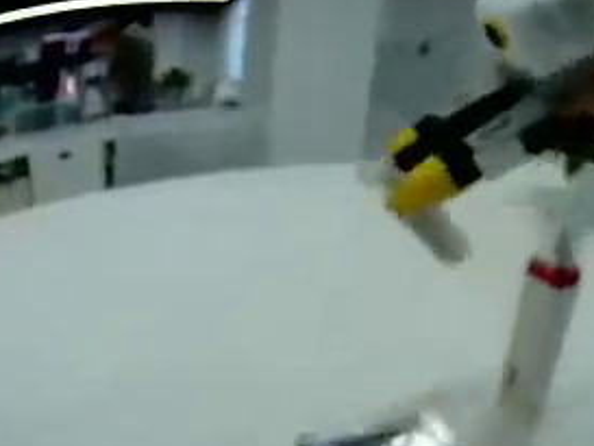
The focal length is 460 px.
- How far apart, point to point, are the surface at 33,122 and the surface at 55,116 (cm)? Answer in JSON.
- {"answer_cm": 17.9}
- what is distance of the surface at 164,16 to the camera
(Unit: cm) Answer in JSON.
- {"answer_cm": 498.3}
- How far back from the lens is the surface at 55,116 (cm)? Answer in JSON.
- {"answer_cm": 309.5}
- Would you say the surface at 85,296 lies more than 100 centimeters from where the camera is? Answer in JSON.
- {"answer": false}
